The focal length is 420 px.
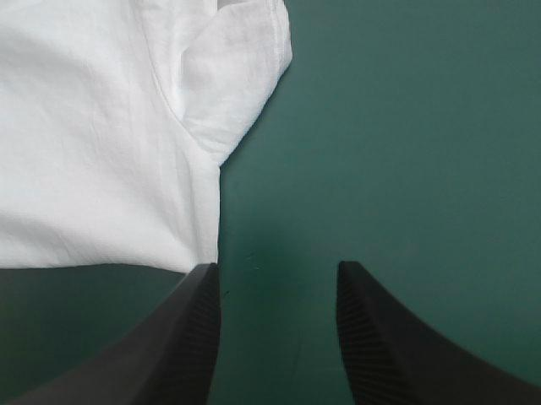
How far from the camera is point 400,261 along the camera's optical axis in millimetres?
294

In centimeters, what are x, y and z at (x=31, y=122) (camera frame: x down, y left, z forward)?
(-4.2, 16.5, 29.3)

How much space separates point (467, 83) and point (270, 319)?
0.223 metres

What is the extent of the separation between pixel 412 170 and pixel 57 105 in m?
0.255

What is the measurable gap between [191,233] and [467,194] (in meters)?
0.197

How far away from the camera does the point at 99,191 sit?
0.915 ft

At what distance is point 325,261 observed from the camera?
0.958ft

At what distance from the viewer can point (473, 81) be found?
12.29 inches

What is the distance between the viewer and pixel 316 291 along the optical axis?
0.289 meters

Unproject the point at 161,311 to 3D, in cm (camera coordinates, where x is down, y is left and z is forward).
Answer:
(2.8, 2.3, 9.1)

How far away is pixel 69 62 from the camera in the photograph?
0.297 metres

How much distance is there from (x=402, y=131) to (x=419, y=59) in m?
0.057

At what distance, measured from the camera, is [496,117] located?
1.014ft

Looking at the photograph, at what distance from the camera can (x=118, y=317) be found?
28.3 cm

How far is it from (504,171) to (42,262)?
1.060ft

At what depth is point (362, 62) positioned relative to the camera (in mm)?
311

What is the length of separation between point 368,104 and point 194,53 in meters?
0.130

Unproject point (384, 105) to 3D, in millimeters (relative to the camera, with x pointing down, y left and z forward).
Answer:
(-58, -84, 308)
